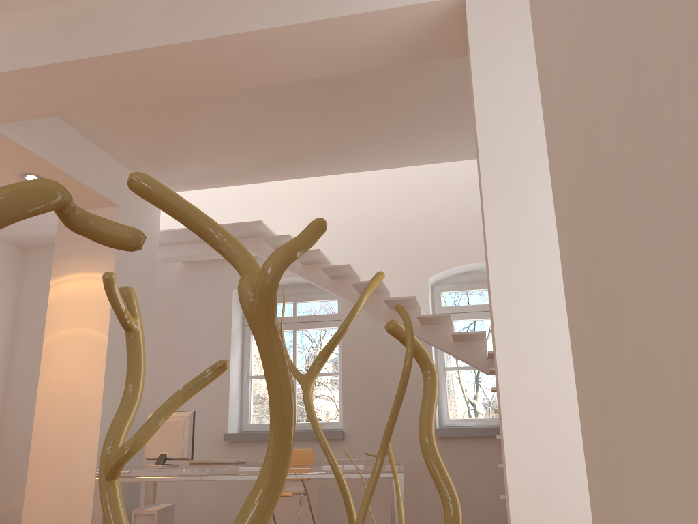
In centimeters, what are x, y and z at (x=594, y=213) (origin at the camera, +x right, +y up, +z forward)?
(12, 2, 30)

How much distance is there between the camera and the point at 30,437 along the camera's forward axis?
718cm

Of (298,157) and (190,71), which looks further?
(298,157)

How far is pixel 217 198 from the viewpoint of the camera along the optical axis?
295 inches

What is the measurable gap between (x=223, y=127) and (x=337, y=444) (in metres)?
3.47

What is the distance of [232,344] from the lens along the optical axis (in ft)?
22.9

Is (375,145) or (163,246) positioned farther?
(163,246)

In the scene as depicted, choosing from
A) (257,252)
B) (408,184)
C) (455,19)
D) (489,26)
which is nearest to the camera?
(489,26)

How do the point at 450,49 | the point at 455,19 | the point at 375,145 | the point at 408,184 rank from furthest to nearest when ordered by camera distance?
the point at 408,184, the point at 375,145, the point at 450,49, the point at 455,19

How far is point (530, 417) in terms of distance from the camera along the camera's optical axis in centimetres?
237

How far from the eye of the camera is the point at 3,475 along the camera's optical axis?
713cm

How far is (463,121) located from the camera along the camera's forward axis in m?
4.93

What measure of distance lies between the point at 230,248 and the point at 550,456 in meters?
2.24

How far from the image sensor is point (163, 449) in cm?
486

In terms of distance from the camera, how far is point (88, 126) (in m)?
4.89

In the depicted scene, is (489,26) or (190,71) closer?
(489,26)

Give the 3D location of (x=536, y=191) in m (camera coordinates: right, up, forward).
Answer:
(0.81, 0.30, 2.60)

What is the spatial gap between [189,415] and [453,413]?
4.43 metres

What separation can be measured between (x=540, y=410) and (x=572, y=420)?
0.12 m

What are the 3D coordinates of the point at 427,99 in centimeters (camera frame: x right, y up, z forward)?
(59, 123, 460)

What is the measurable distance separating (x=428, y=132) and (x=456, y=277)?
231 centimetres

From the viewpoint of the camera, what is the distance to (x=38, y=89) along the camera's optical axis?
3648 mm

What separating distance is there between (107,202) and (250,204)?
222 centimetres
